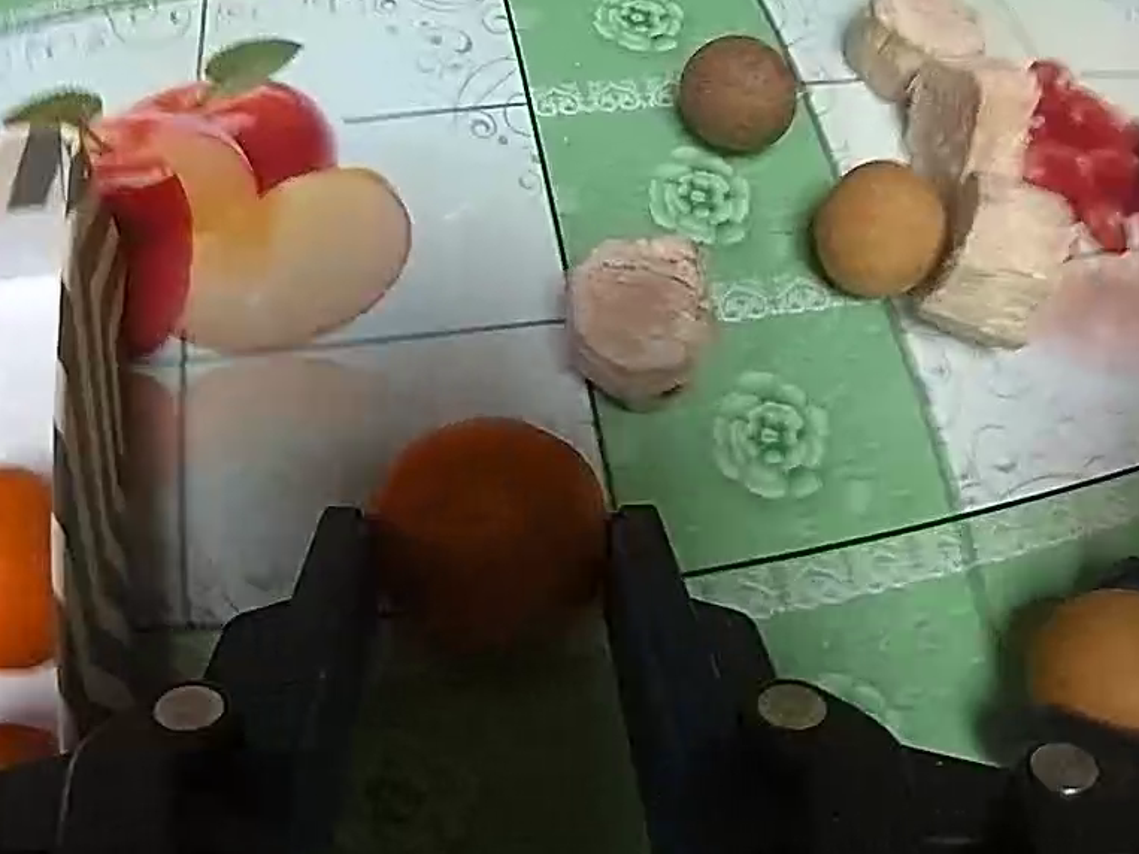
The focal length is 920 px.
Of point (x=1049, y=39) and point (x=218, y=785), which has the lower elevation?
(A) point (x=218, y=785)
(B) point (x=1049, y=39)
B
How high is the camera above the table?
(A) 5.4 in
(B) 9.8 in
A
